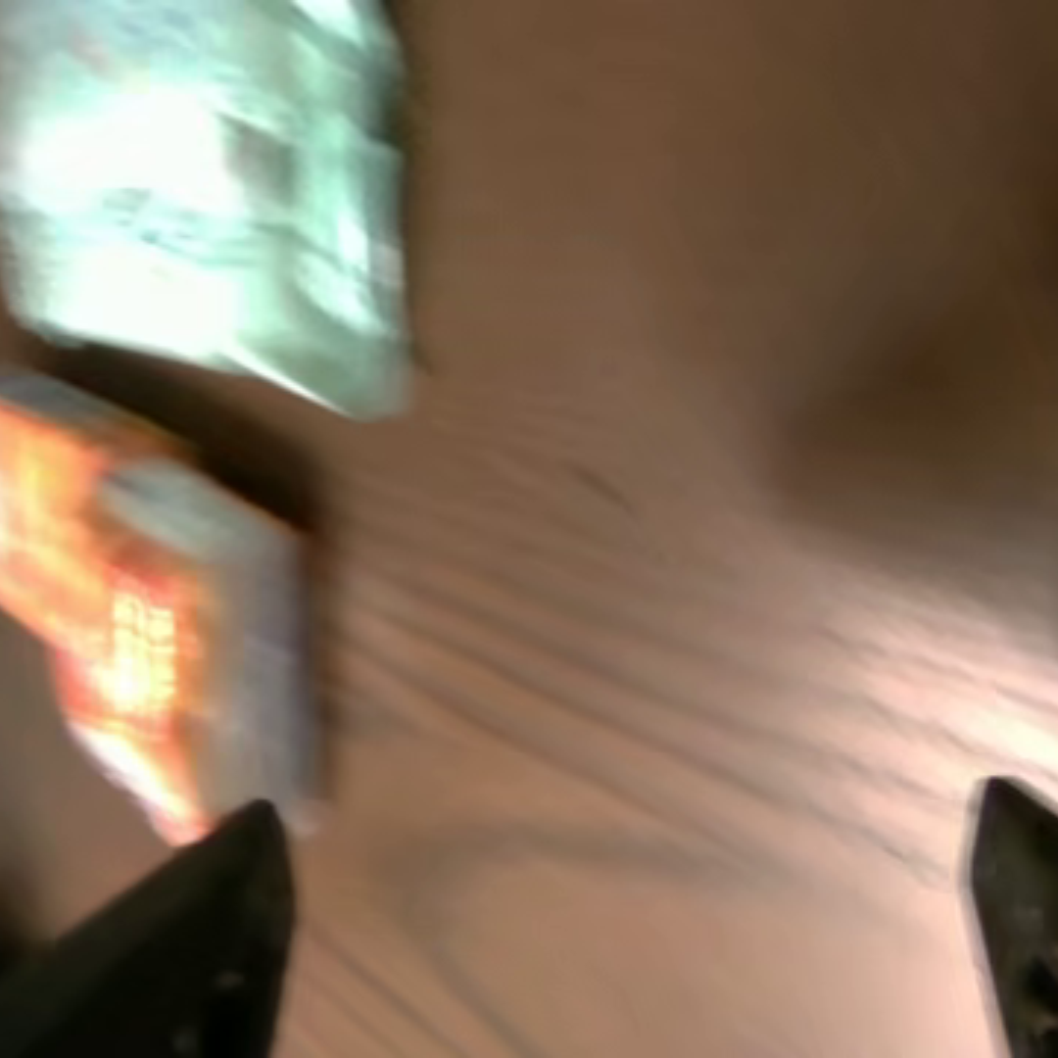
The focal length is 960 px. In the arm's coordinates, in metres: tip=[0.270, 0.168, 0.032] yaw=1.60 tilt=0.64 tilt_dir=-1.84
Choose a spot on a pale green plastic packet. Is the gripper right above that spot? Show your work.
Pale green plastic packet: pixel (186, 166)
Spot straight below the gripper: (810, 710)
Offset right in the picture ≈ -0.099 m
Offset up in the picture ≈ 0.075 m
Picture right, in the arm's axes = (cos(yaw), sin(yaw)) = (cos(1.60), sin(1.60)) = (-0.029, 1.000)
Picture up, in the arm's axes = (-sin(yaw), cos(yaw)) = (-1.000, -0.029)
Move = offset right × picture right + offset up × picture up = -0.099 × (-0.029, 1.000) + 0.075 × (-1.000, -0.029) = (-0.072, -0.101) m
New position = tip + move = (0.270, 0.168) + (-0.072, -0.101) = (0.198, 0.067) m
Length of the move = √((-0.072)² + (-0.101)²) = 0.124 m
Lined up (within 0.02 m)? 0.124 ≥ 0.02, so no
